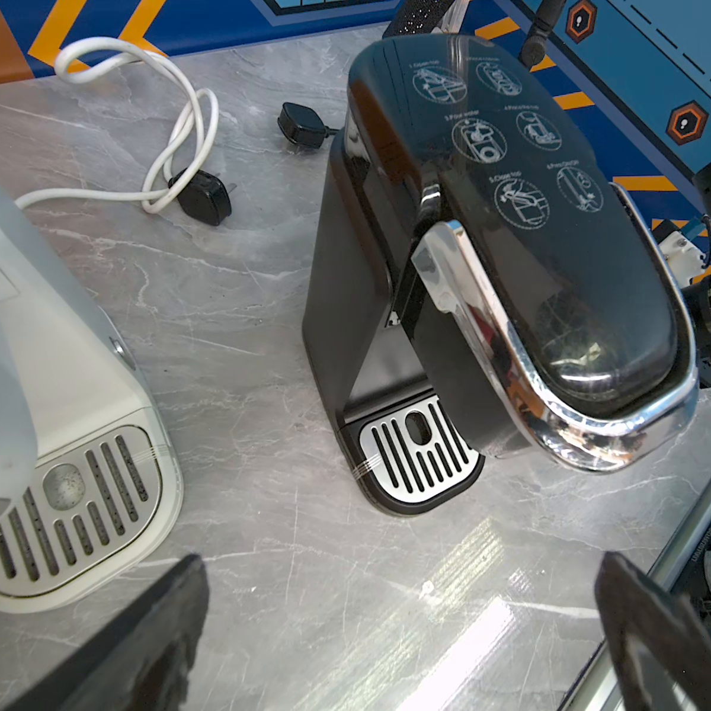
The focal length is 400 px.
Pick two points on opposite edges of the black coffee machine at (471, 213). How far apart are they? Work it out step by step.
True span: about 17.8 cm
Opposite edges: (432, 35), (523, 449)
Span in the image = sqrt((523 - 432)^2 + (449 - 35)^2) = 424 px
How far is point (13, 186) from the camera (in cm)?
34.6
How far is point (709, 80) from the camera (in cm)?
47.5
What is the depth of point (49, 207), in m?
0.35
